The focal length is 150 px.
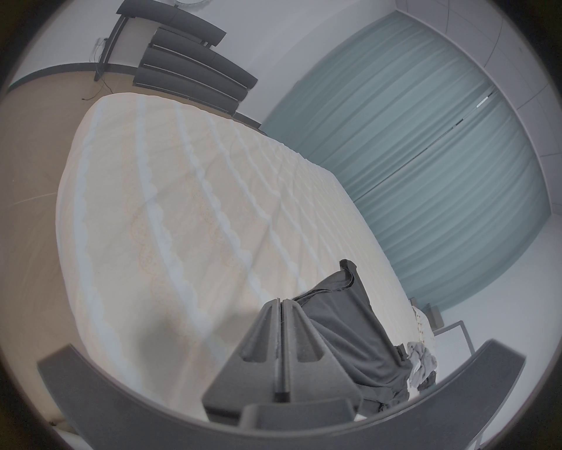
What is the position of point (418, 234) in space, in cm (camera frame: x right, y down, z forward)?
(132.6, 9.8, 114.0)

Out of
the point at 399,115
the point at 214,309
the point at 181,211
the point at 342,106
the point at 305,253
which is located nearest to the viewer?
the point at 214,309

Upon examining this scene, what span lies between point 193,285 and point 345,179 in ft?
5.284

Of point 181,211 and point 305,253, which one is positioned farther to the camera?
point 305,253

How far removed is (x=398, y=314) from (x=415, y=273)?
106.1cm

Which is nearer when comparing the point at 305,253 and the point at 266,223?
the point at 266,223

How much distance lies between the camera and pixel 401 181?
1.157 m

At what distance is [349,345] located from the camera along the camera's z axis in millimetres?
193

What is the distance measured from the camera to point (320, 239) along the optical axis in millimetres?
340

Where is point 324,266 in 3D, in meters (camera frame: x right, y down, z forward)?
(0.088, 0.083, 0.292)

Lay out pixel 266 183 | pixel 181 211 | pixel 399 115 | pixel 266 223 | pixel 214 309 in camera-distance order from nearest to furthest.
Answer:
pixel 214 309
pixel 181 211
pixel 266 223
pixel 266 183
pixel 399 115

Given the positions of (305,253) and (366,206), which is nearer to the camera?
(305,253)

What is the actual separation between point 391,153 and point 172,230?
5.576ft

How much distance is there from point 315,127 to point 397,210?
1240 millimetres

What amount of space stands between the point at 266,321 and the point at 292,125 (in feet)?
6.696

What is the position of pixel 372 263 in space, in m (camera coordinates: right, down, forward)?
(0.410, 0.172, 0.597)

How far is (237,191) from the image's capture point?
0.763 ft

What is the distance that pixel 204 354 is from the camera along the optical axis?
9.3 cm

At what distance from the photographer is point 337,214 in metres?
0.577

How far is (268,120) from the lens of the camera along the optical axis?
1826 mm

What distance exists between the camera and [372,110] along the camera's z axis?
115.1cm

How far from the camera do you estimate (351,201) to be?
1.154 meters

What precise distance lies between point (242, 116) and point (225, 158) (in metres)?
1.855
